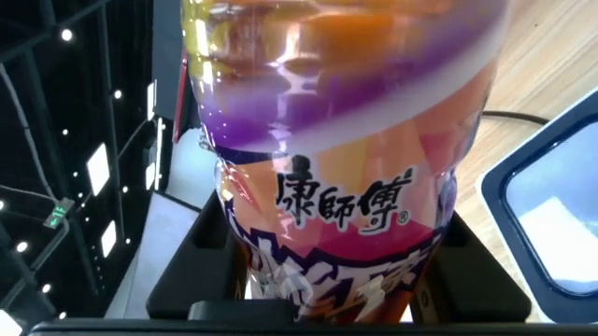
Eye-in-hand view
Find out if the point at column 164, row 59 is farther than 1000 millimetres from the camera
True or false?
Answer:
true
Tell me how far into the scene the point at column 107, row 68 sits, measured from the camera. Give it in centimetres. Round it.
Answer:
~347 centimetres
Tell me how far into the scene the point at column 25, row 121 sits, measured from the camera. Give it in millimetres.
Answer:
~2702 millimetres
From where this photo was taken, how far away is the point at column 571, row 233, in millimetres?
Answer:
~149 millimetres
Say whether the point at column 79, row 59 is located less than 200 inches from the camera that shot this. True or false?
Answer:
true
